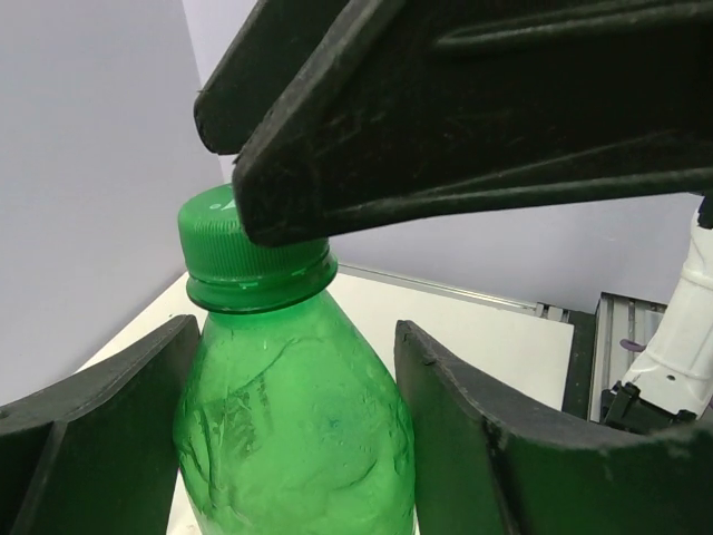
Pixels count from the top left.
Query: What's the distance from my viewpoint to the spot at pixel <168, 308>? (Unit: cm) Answer in JSON.
Result: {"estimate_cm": 85.8}
Query: Compared with the spot at pixel <457, 400>, is the spot at pixel <142, 60> closer to the camera? Answer in JSON.
Result: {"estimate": false}
Query: What distance separates the all-green bottle seen at <290, 434> from the camera? (Unit: cm) Answer in JSON.
Result: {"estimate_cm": 9.5}
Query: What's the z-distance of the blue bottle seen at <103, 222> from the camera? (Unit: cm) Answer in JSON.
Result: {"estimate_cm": null}
